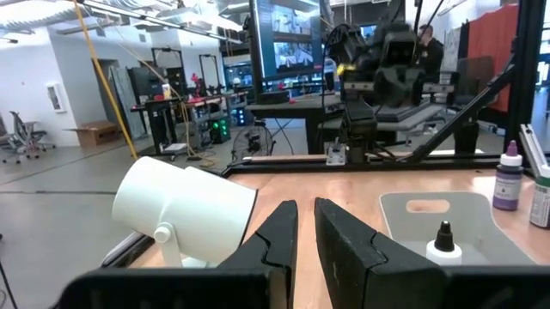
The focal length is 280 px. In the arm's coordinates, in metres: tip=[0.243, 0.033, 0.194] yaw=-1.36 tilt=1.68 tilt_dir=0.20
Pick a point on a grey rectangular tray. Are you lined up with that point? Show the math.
Grey rectangular tray: pixel (490, 249)
Where the gripper would land if lowered vertically: below the image
Error right in the image ≈ 0.248 m
Error up in the image ≈ 0.216 m
Image right, in the arm's axes = (cos(yaw), sin(yaw)) = (cos(-1.36), sin(-1.36)) = (0.209, -0.978)
Image up, in the arm's axes = (-sin(yaw), cos(yaw)) = (0.978, 0.209)
Move = error right * image right + error up * image up = 0.248 * (0.209, -0.978) + 0.216 * (0.978, 0.209) = (0.263, -0.197) m
New position = tip + move = (0.243, 0.033) + (0.263, -0.197) = (0.506, -0.164) m
Length of the move = sqrt(0.263^2 + (-0.197)^2) = 0.329 m
Lined up (within 0.02 m)? 0.329 >= 0.02, so no
